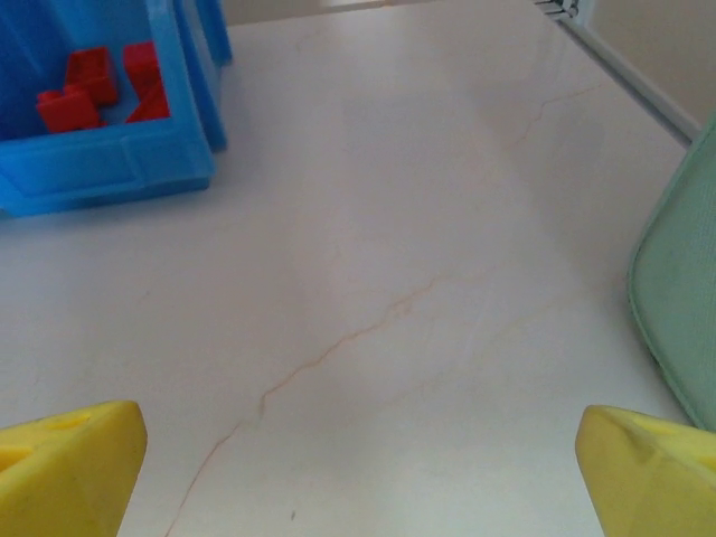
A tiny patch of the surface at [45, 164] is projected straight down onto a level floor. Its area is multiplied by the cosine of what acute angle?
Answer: 86 degrees
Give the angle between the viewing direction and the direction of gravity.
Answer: 40 degrees
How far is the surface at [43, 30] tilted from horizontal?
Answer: 90 degrees
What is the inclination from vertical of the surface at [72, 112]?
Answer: 16 degrees
